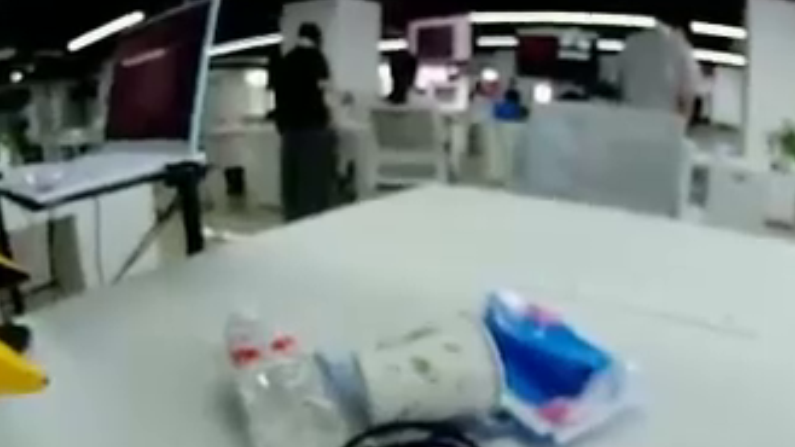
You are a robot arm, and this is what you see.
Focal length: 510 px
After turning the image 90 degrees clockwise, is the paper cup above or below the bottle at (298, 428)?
Below

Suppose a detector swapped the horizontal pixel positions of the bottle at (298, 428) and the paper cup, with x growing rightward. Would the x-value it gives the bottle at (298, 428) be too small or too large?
Too large

